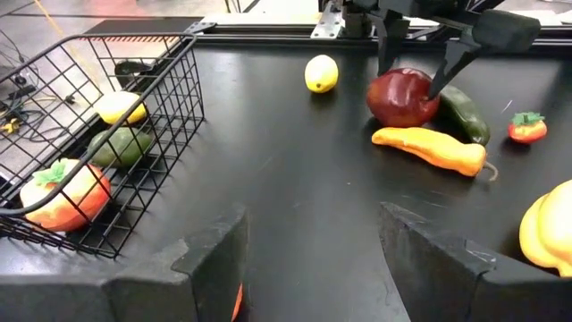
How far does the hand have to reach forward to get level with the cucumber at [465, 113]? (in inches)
About 10.0 in.

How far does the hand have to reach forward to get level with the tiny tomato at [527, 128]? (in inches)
About 8.8 in.

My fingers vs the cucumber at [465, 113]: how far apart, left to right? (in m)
0.203 m right.

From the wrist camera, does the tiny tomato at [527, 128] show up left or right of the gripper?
Right.

